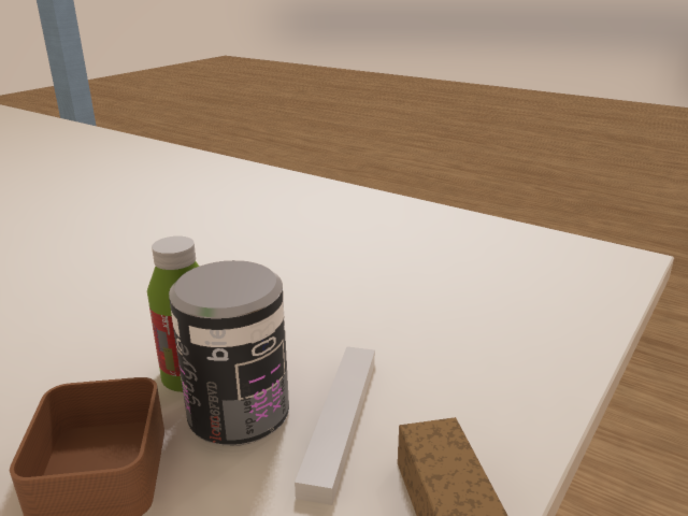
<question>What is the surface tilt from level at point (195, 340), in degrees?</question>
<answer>roughly 90°</answer>
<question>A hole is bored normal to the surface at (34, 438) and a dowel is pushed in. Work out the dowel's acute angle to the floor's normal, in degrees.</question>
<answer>roughly 90°</answer>
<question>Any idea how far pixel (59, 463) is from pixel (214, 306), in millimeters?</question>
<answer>roughly 154 millimetres</answer>
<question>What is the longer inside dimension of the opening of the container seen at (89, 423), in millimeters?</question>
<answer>roughly 84 millimetres</answer>
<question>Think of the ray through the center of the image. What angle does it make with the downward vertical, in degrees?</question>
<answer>roughly 64°</answer>
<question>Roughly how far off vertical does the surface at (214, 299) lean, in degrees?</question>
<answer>roughly 90°</answer>
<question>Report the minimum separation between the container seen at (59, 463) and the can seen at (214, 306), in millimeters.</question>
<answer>roughly 16 millimetres</answer>
